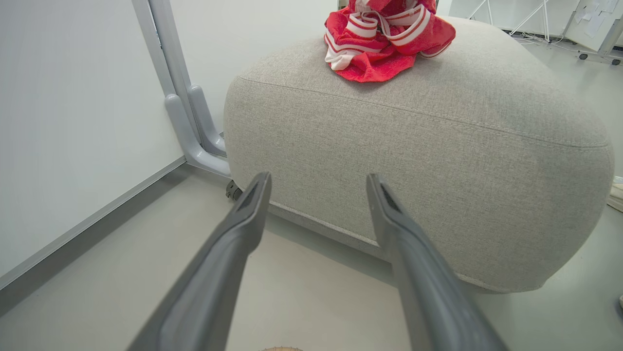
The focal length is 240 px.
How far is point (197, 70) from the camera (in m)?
0.596
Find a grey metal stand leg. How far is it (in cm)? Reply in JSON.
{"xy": [187, 122], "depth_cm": 58.8}
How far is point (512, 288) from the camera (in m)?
0.319
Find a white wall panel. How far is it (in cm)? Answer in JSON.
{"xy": [73, 97], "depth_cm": 38.3}
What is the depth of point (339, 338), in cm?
37.5
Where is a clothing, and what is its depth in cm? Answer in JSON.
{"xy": [387, 42], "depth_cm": 32.0}
